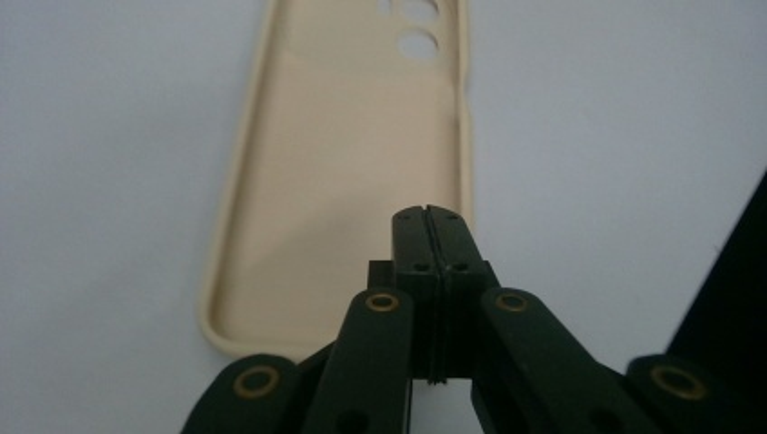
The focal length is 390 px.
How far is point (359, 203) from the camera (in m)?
0.140
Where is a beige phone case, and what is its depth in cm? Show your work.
Position in the image: (353, 150)
Edges: (233, 155), (469, 202)
Size in the image = sqrt((469 - 233)^2 + (202 - 155)^2) = 241 px
True size ≈ 8.7 cm
Distance from the camera = focal length * true size / size in the image = 390 * 8.7 / 241 = 14.1 cm
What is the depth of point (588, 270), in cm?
14.0
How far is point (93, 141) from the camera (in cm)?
13.7
